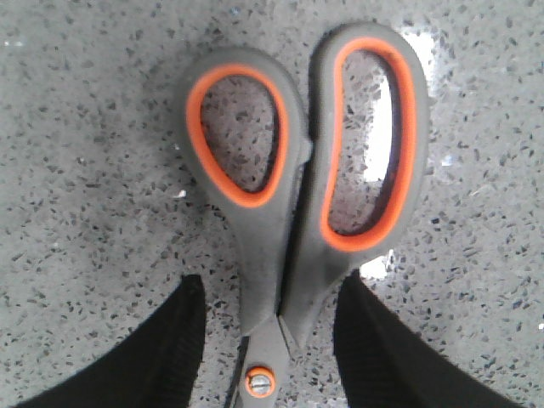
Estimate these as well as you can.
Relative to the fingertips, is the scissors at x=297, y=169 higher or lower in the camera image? In the camera image, the scissors at x=297, y=169 appears higher than the fingertips.
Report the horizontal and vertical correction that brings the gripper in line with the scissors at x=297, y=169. 0.9 cm to the right and 3.1 cm up should do it.
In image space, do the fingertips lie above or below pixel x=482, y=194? In the photo, the fingertips are below pixel x=482, y=194.
